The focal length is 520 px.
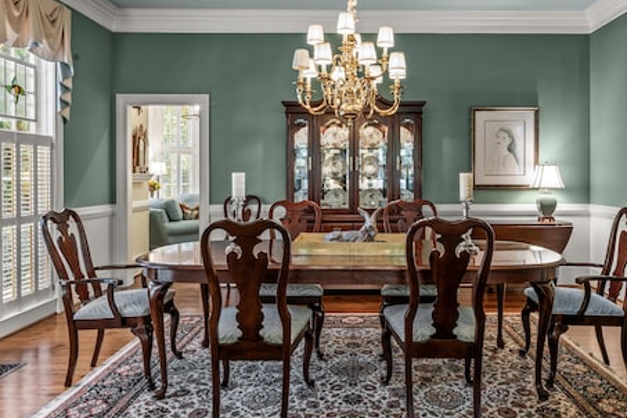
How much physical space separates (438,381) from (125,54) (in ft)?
15.0

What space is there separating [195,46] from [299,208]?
8.45 ft

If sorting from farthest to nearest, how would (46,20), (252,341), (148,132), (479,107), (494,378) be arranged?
(148,132), (479,107), (46,20), (494,378), (252,341)

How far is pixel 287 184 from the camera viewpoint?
5.27 m

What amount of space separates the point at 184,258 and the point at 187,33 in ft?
11.4

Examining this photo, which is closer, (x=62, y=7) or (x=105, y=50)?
(x=62, y=7)

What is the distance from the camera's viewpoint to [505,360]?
127 inches

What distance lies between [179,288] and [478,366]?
4.12m

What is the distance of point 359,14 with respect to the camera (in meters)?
5.31

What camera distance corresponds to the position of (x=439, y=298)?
235cm

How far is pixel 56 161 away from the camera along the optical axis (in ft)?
15.3

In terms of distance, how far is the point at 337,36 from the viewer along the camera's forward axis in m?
5.48

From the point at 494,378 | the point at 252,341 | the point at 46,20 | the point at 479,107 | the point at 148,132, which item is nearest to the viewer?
the point at 252,341

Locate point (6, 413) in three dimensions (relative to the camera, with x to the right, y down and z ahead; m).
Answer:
(-1.49, 0.99, 2.74)

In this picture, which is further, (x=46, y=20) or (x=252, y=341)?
(x=46, y=20)

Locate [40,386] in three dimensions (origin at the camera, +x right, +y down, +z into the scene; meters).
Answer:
(-1.49, 0.98, 3.07)

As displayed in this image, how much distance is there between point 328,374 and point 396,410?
572mm

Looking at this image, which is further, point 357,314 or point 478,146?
point 478,146

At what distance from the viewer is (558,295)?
2.81m

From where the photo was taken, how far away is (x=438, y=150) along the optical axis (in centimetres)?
544

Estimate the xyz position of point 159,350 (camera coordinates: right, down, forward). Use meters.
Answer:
(-0.78, 0.73, 2.80)

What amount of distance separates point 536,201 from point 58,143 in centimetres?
456

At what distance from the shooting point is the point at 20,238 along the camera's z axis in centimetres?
428
